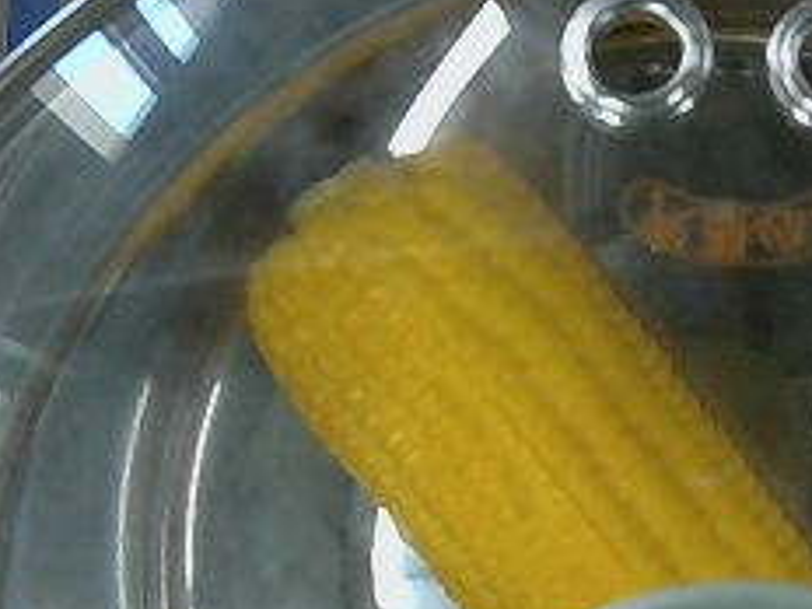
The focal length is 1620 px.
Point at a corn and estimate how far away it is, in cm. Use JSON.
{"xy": [449, 341], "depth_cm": 23.6}
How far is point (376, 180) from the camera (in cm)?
23.7
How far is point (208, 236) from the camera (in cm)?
22.7
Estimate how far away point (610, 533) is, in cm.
23.8
